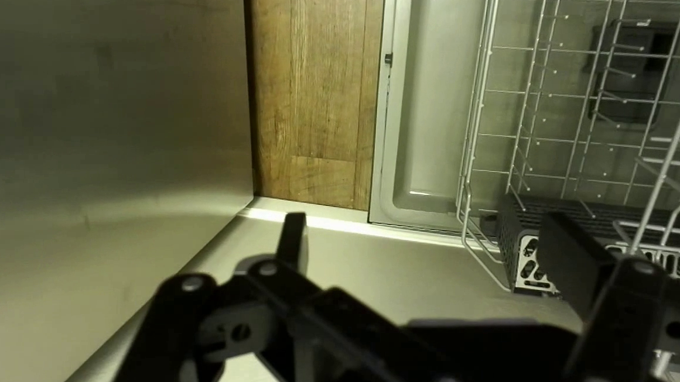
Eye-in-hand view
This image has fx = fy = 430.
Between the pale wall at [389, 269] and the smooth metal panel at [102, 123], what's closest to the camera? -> The smooth metal panel.
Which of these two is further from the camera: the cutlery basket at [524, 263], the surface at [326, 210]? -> The surface at [326, 210].
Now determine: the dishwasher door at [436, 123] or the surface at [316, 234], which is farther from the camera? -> The surface at [316, 234].
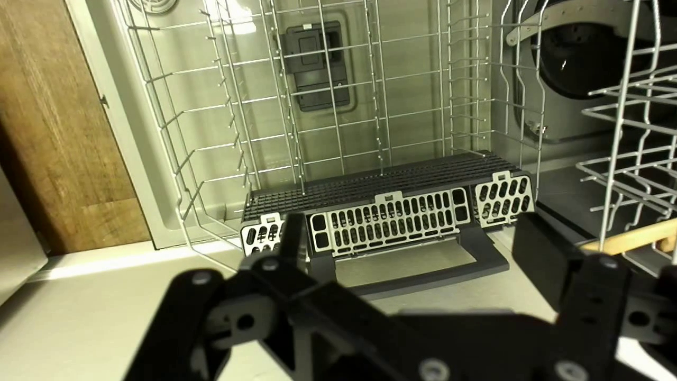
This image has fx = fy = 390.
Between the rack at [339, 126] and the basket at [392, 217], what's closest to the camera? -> The basket.
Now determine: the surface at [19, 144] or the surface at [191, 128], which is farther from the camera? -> The surface at [19, 144].
